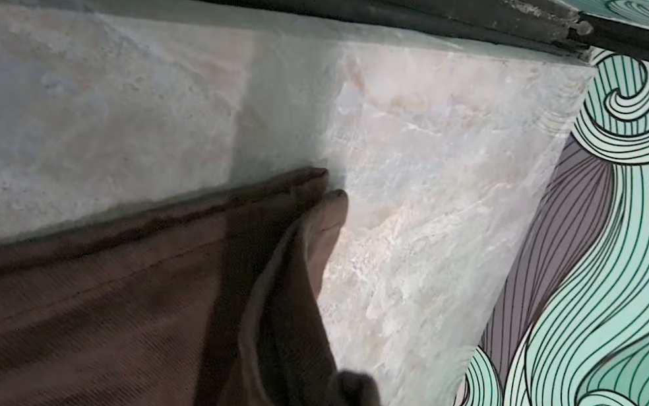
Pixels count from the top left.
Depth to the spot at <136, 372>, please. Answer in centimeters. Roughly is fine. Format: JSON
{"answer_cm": 19}
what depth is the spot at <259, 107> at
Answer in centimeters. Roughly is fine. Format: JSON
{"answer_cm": 18}
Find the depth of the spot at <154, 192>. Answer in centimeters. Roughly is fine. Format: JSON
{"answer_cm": 16}
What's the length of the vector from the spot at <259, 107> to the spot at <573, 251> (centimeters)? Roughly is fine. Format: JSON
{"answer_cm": 54}
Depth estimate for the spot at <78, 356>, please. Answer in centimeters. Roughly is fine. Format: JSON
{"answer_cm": 17}
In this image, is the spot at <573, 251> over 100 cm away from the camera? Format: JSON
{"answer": false}
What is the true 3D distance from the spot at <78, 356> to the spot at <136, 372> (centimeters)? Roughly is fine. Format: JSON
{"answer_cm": 3}
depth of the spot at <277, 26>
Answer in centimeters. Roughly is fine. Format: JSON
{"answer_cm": 17}
